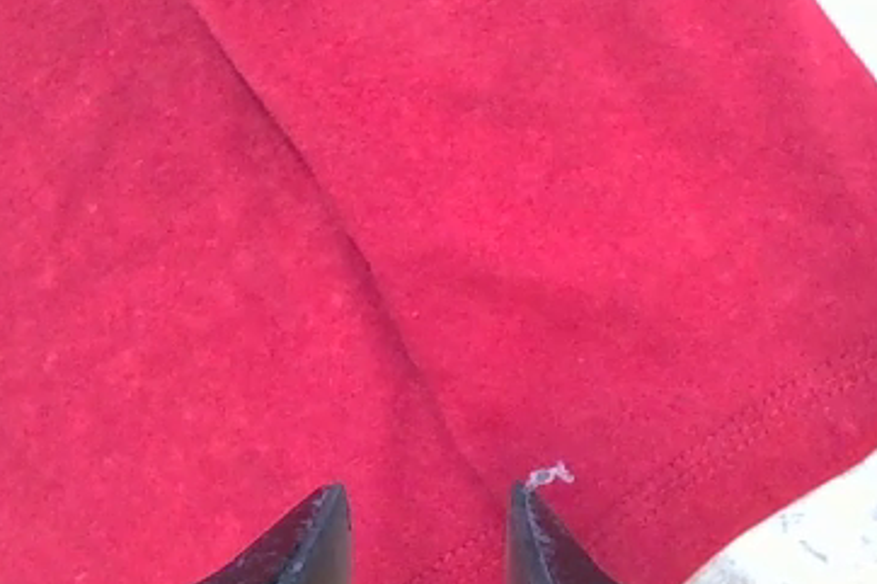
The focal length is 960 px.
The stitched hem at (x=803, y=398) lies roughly 11.7 centimetres from the fingertips.
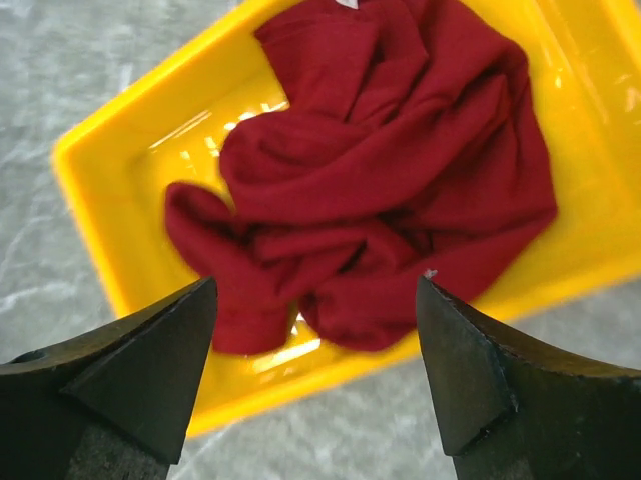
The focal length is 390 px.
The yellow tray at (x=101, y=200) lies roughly 24.8 centimetres from the fingertips.
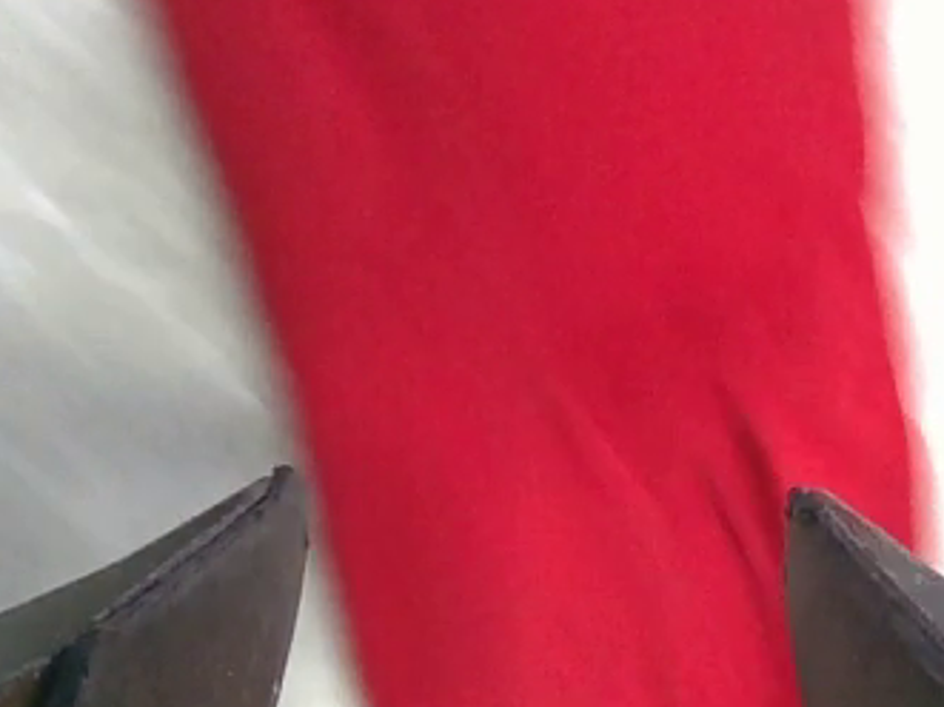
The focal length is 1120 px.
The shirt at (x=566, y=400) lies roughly 19.1 centimetres from the fingertips.
